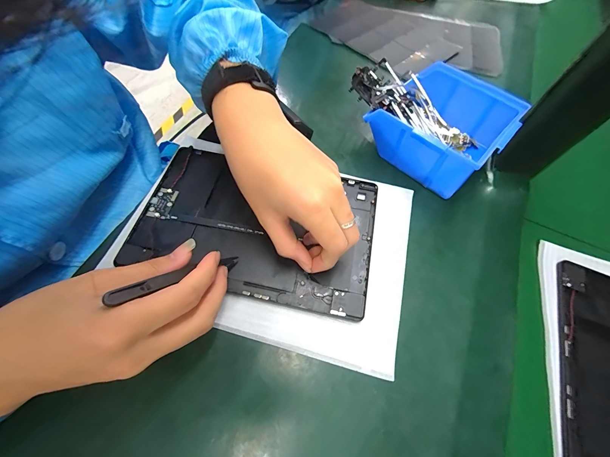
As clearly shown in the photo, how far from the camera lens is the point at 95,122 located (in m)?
0.276

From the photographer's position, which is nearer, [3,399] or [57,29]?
[3,399]

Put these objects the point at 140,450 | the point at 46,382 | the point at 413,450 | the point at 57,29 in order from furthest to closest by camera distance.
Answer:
the point at 140,450
the point at 57,29
the point at 413,450
the point at 46,382

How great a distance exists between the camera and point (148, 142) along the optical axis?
0.389m

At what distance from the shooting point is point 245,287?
26.0cm

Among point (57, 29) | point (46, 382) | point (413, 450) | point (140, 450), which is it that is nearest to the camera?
point (46, 382)

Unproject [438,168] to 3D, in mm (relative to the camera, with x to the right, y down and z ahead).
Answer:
(139, -63, 292)

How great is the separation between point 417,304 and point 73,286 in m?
0.274

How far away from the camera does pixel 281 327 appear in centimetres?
24.8

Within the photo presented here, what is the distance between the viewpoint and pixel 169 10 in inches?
11.20

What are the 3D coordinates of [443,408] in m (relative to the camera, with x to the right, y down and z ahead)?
(0.108, 0.140, 0.219)

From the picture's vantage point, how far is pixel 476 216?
1.029 ft

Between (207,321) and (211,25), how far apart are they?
0.833 feet

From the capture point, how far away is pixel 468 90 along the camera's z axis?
333 mm

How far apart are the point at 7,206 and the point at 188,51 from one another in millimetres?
193

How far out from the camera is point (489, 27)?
50.5cm

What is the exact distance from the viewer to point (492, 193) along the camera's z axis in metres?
0.324

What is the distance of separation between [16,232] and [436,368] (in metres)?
0.358

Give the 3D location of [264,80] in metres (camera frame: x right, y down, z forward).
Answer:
(-0.036, -0.132, 0.249)

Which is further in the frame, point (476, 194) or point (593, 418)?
point (476, 194)

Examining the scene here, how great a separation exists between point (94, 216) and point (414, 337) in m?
0.363

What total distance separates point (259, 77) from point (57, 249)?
26.3 centimetres
